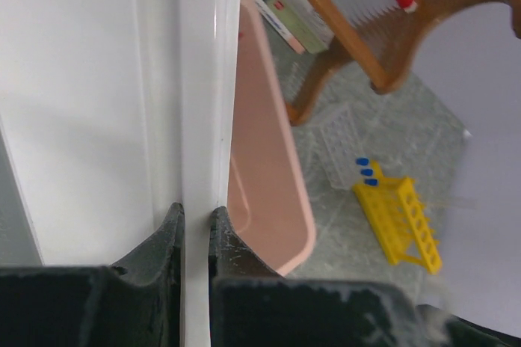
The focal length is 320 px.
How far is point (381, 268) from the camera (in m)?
0.69
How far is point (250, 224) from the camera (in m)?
0.44
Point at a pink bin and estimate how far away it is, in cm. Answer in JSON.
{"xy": [269, 204], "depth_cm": 40.2}
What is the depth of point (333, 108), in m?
0.55
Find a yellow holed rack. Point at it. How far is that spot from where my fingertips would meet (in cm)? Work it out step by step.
Where the fingertips would meet: at (203, 207), depth ≈ 14.9 cm
Yellow holed rack: at (381, 205), depth ≈ 64.3 cm
Ahead = object depth - fingertip depth = 64.3 - 14.9 = 49.4 cm
Right of the fingertips ≈ 33.7 cm
Down from the fingertips ≈ 5.4 cm
Distance = √(ahead² + right² + down²) = √(49.4² + 33.7² + 5.4²) = 60.0 cm
